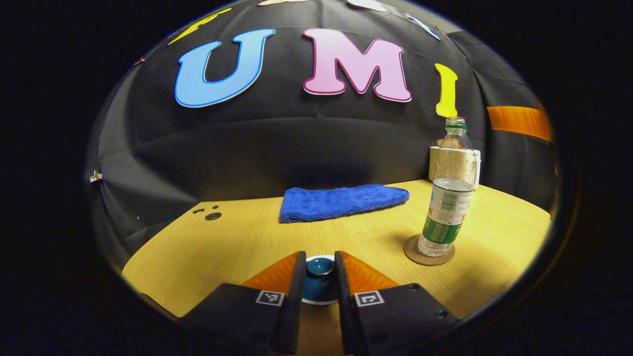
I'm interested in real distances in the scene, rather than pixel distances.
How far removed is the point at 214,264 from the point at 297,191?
320 mm

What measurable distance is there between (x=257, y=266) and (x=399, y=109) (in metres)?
0.572

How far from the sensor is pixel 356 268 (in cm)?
10.6

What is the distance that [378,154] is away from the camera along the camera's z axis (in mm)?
468

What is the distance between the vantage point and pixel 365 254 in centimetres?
21.9

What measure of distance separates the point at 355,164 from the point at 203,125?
0.477 metres

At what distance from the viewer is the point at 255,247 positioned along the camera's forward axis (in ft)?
0.838

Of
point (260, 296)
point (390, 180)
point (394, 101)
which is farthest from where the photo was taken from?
point (390, 180)

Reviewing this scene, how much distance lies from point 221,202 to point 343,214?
0.409m

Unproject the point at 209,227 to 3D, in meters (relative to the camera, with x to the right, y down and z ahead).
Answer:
(-0.269, 0.132, 0.316)

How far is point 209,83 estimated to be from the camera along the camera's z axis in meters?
0.274

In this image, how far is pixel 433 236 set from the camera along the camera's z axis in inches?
6.39

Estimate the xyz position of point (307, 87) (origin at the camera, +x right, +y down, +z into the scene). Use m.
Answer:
(-0.024, -0.273, 0.338)

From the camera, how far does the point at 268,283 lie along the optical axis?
0.275 ft

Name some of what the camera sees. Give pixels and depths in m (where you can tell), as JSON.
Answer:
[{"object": "wooden table", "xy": [238, 243], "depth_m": 0.267}, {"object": "round brown coaster", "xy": [414, 253], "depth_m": 0.187}, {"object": "folded blue cloth", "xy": [340, 202], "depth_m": 0.388}, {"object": "teacup lid", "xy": [320, 268]}]

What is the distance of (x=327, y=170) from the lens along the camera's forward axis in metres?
0.474

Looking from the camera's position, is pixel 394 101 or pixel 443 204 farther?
pixel 394 101

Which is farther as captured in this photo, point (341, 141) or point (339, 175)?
point (339, 175)
